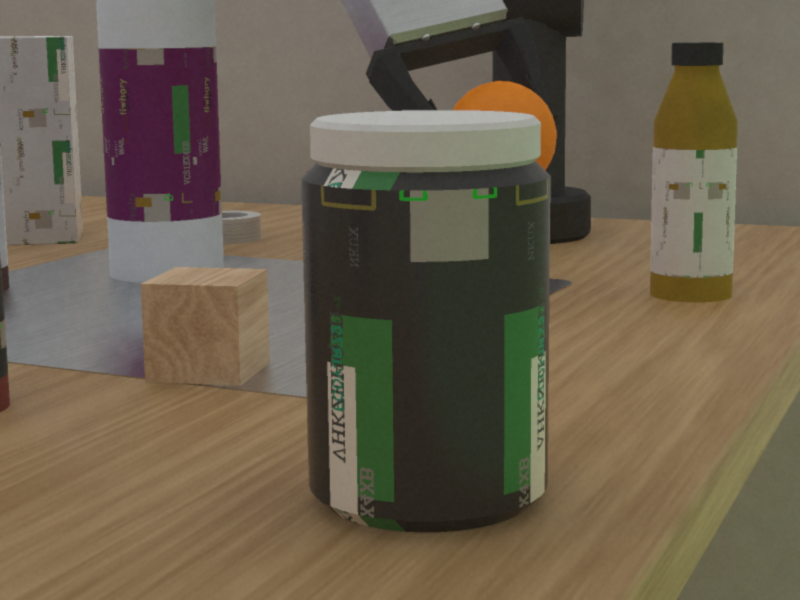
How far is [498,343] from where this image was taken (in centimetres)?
46.9

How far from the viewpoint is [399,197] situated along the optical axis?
0.454 m

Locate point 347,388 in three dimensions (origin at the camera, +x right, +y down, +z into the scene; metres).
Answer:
(-0.017, 0.029, 0.475)

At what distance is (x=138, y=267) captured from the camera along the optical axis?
3.086 ft

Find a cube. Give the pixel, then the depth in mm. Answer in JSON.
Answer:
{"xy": [205, 325], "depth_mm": 671}

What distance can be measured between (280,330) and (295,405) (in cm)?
15.6

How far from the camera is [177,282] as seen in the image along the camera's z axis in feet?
2.216

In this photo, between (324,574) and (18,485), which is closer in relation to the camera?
(324,574)

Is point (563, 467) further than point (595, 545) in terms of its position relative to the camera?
Yes

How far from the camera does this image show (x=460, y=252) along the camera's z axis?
0.457 meters

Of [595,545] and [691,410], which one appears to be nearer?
[595,545]

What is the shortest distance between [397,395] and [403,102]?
1.280 feet

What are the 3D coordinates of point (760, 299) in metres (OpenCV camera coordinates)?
(0.216, 0.000, 0.866)

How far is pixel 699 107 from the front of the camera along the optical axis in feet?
2.760

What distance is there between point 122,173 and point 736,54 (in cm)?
53.6

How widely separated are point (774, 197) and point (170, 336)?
676mm

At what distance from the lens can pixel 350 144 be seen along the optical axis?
18.18 inches

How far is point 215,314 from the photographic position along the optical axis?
66.9cm
